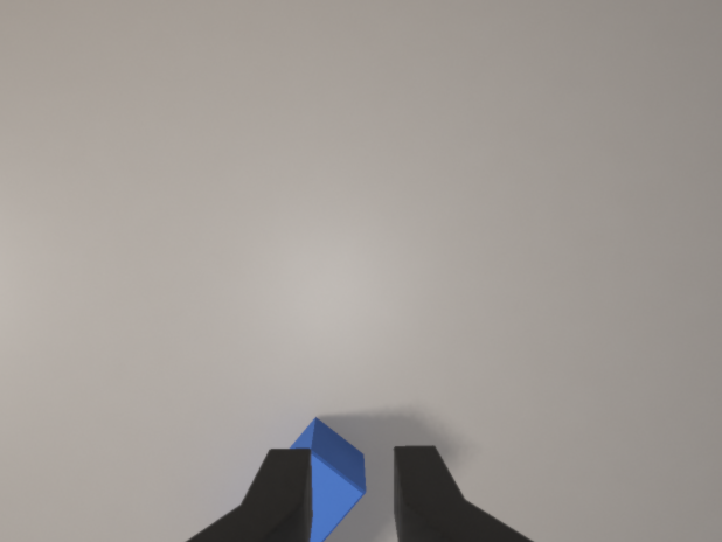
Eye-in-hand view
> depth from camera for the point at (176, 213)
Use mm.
379 mm
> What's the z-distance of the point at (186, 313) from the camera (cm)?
38.6 cm
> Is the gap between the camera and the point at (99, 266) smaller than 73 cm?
yep
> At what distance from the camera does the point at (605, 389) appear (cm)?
39.9 cm
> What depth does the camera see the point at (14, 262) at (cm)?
38.0 cm
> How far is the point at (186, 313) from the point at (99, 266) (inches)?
2.4 in
